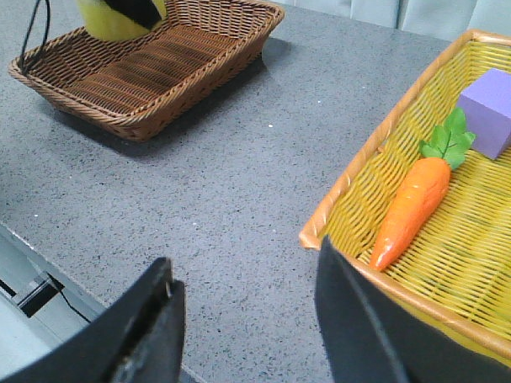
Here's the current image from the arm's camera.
Considering the toy carrot and the purple block at (486, 101), the object closer to the gripper's fingertips is the toy carrot.
To reach the horizontal middle of the picture, the yellow basket at (449, 279) must slide left.
For the yellow basket at (449, 279) versus the toy carrot in the camera frame, the vertical direction is down.
